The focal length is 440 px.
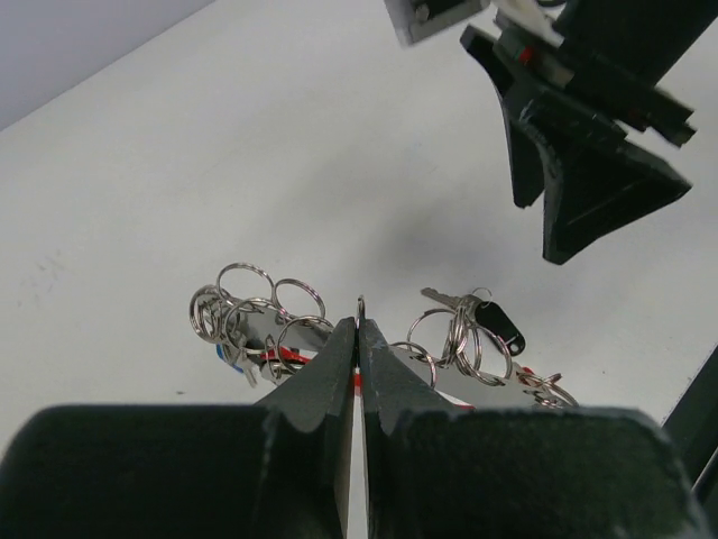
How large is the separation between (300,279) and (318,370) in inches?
11.26

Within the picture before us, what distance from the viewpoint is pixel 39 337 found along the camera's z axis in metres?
0.375

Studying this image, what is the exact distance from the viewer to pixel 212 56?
1.787 ft

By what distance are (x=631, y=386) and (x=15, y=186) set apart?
0.611 metres

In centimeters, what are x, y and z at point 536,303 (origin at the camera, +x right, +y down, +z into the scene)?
(13.9, 2.1, 34.7)

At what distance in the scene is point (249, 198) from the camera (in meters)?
0.427

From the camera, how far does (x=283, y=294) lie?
1.227 ft

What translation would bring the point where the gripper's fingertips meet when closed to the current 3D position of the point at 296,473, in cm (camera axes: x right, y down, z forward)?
(-0.5, 0.3, -10.4)

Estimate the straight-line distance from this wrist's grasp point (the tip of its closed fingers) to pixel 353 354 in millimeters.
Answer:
34

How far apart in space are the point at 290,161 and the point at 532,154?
0.820 feet

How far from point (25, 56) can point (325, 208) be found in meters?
0.411

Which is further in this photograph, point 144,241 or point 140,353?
point 144,241

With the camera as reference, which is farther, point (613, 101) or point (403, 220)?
point (403, 220)

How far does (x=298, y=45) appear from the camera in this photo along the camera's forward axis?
1.760ft

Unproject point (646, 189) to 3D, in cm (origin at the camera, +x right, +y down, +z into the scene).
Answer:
(13.9, -4.3, 21.3)

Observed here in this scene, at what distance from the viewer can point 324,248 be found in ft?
1.284

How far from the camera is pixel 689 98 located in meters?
0.432

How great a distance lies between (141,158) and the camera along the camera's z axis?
46.9 cm

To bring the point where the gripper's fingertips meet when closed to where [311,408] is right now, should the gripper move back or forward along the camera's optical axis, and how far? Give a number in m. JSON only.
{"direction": "back", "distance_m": 0.074}

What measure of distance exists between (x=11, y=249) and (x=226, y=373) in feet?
0.878

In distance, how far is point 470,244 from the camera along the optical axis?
1.240ft

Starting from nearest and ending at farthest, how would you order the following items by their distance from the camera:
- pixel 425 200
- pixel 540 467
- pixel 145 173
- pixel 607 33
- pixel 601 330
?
pixel 540 467, pixel 607 33, pixel 601 330, pixel 425 200, pixel 145 173

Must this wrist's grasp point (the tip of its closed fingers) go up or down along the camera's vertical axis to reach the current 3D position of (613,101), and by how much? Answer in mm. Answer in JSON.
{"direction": "up", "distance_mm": 92}

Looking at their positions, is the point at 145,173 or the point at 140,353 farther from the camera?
the point at 145,173

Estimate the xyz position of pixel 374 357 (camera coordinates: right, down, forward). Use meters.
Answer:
(0.003, 0.019, 0.105)

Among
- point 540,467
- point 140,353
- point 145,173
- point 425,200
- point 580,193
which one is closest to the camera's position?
point 540,467

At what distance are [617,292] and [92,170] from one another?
522mm
